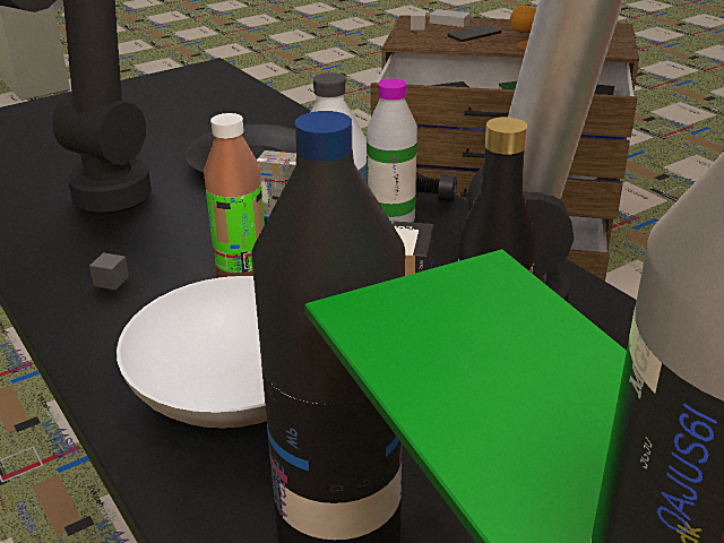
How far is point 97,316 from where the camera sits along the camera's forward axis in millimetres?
850

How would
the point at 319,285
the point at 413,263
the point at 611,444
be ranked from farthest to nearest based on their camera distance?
the point at 413,263 > the point at 319,285 > the point at 611,444

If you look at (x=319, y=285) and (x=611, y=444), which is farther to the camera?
(x=319, y=285)

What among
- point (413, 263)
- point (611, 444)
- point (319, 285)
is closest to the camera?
point (611, 444)

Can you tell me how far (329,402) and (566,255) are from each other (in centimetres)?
34.8

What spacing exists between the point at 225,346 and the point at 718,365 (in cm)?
63.8

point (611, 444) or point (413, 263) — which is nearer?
point (611, 444)

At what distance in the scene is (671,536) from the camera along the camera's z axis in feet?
0.737

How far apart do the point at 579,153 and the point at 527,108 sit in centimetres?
148.7

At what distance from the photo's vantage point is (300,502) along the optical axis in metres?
0.555

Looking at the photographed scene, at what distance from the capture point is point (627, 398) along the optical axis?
0.230 m

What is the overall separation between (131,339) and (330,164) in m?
0.364

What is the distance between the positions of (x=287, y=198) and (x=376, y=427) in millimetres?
152

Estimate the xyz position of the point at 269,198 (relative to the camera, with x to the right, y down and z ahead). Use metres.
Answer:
(-0.106, -0.084, 0.998)

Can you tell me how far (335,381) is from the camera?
495mm

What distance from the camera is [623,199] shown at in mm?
2821

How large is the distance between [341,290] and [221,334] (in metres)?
0.365

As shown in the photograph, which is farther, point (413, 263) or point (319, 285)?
point (413, 263)

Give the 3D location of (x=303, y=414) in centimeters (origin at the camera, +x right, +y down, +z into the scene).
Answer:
(-3.4, 8.4, 51.2)

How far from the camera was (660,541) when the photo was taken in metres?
0.228

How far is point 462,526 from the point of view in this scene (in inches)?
24.62

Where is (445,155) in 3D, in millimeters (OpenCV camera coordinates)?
(211, -294, 2224)

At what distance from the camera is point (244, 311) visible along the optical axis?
814mm
